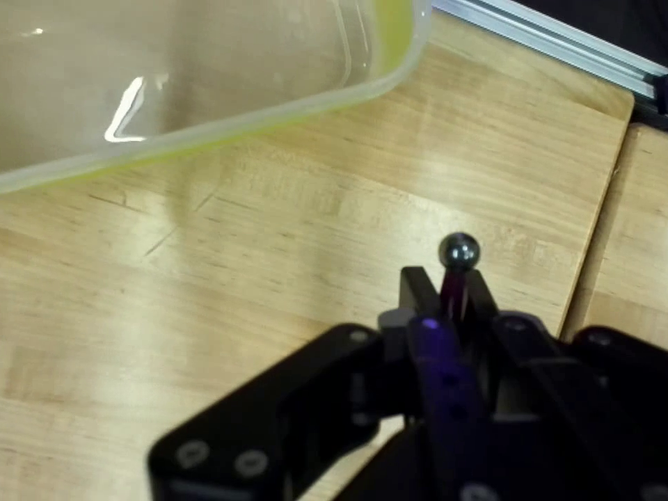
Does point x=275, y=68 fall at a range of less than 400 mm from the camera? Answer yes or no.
yes
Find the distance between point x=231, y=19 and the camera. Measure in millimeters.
252
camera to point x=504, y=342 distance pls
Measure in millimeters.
120
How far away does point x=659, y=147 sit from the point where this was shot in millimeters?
286
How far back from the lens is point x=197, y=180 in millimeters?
253
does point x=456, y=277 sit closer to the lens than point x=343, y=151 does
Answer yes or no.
yes
